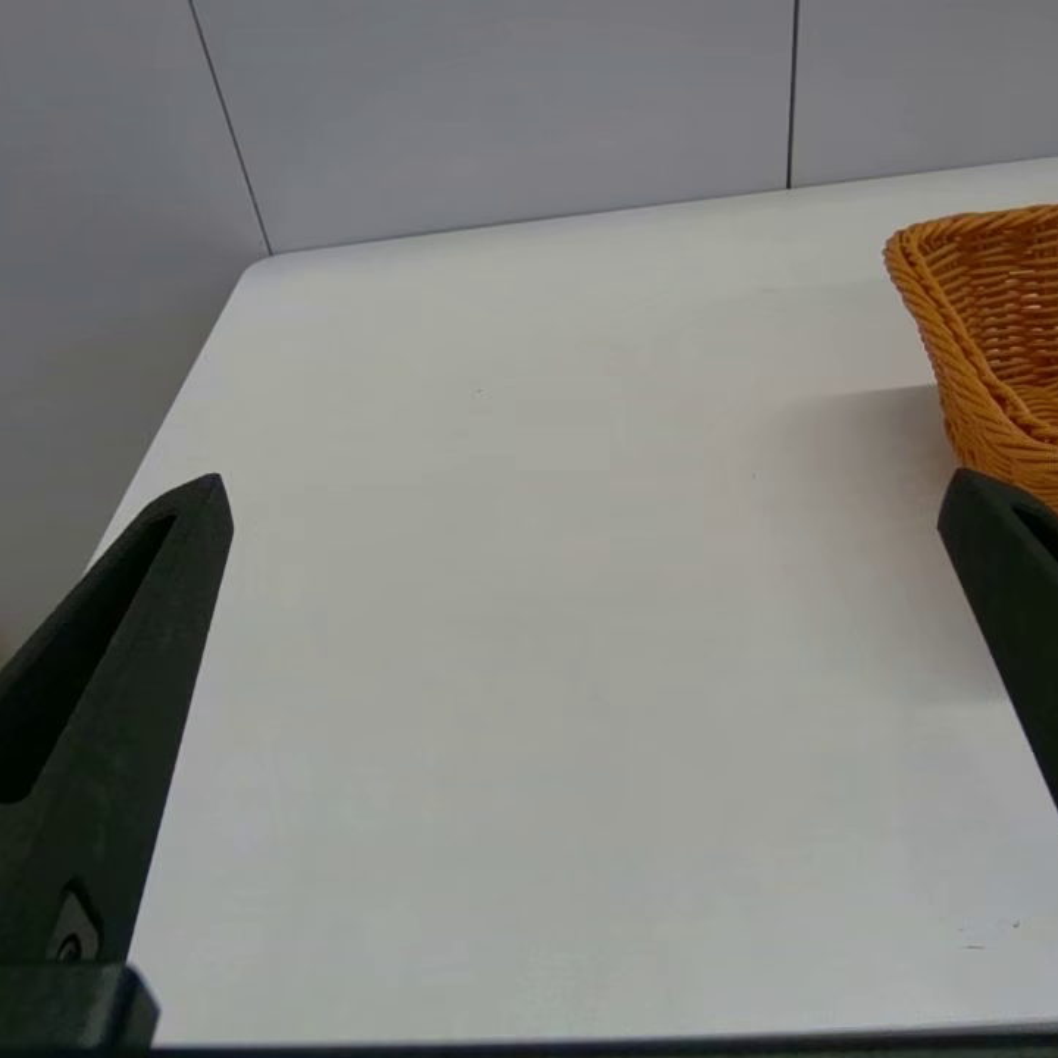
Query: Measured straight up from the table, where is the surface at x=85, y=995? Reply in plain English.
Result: Its height is 23.6 cm.
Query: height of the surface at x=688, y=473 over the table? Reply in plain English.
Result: It's 0.0 cm up.
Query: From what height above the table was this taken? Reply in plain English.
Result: The camera is at 29.1 cm.
